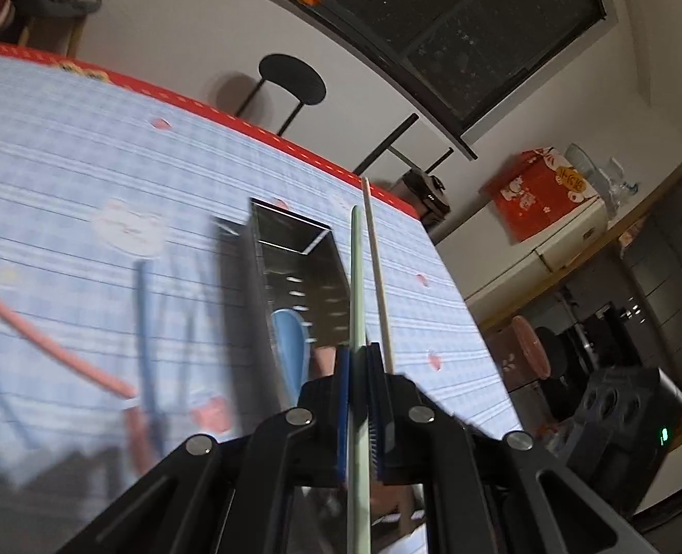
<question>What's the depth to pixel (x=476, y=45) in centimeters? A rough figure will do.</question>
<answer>115 cm</answer>
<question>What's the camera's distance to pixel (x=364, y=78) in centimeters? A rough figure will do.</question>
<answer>110 cm</answer>
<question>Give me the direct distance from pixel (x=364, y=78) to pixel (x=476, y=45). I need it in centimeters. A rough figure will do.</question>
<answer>66 cm</answer>
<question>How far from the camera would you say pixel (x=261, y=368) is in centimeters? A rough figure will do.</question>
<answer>21 cm</answer>
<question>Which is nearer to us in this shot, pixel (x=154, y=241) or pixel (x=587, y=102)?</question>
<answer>Pixel (x=154, y=241)</answer>
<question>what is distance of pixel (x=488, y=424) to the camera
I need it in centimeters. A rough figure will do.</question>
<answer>39 cm</answer>
